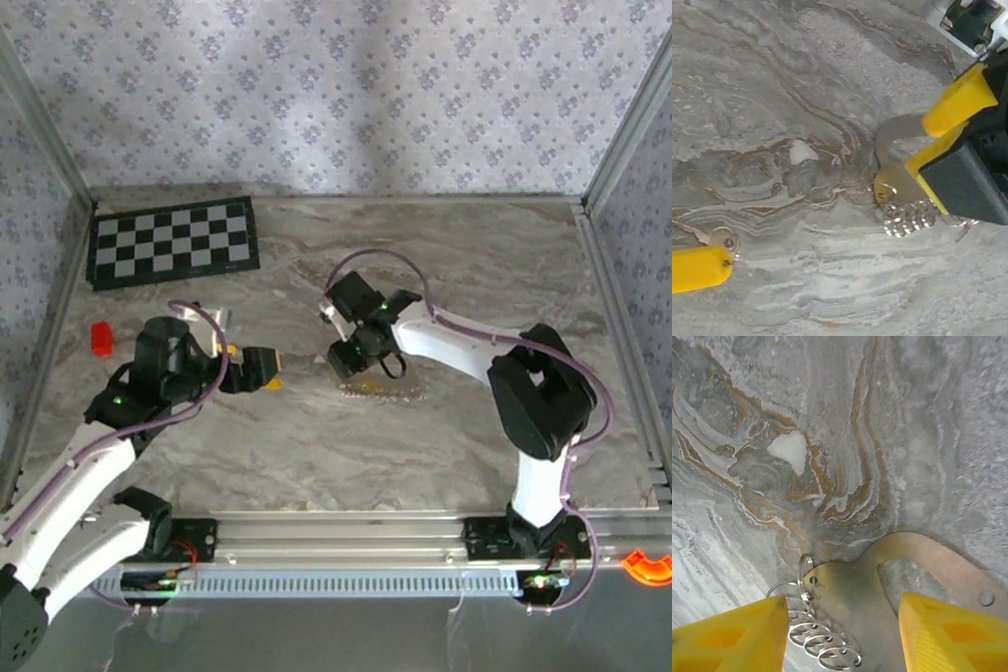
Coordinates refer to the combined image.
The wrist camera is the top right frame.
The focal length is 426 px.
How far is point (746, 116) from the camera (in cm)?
29.1
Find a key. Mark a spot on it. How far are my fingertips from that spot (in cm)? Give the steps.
Where the fingertips would meet: at (849, 286), depth ≈ 9.3 cm
Key: at (688, 270), depth ≈ 23.1 cm
Ahead = object depth − fingertip depth = 23.1 − 9.3 = 13.8 cm
Right of the fingertips ≈ -8.6 cm
Down from the fingertips ≈ 4.3 cm
Distance = √(ahead² + right² + down²) = √(13.8² + (-8.6)² + 4.3²) = 16.8 cm
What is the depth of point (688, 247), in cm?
24.0
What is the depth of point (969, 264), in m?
0.33
